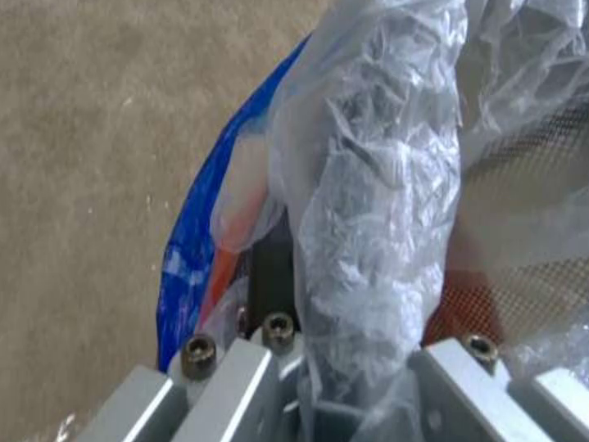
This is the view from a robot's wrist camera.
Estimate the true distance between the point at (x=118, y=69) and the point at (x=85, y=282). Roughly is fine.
25 cm

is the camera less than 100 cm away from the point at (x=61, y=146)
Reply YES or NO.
YES

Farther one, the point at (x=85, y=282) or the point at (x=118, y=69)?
the point at (x=118, y=69)

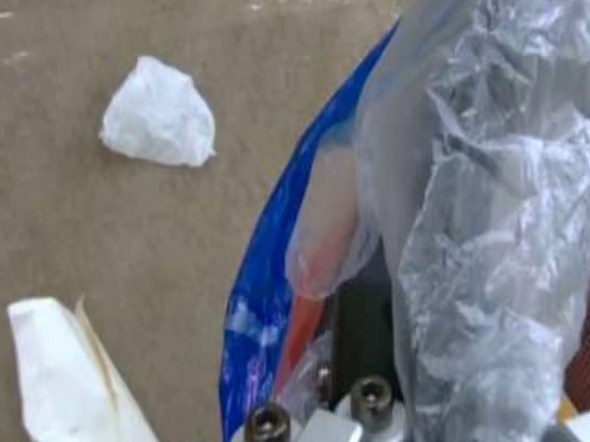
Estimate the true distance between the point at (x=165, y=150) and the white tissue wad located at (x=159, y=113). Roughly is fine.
3 cm

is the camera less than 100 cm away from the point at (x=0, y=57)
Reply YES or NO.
YES

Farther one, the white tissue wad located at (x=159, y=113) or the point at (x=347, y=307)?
the white tissue wad located at (x=159, y=113)

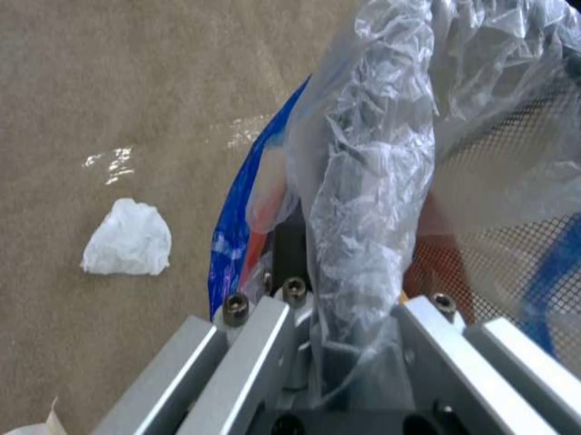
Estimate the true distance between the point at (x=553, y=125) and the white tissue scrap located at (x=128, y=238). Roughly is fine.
45 cm

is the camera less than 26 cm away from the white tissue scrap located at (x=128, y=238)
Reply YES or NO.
NO

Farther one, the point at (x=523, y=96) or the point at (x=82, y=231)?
the point at (x=82, y=231)

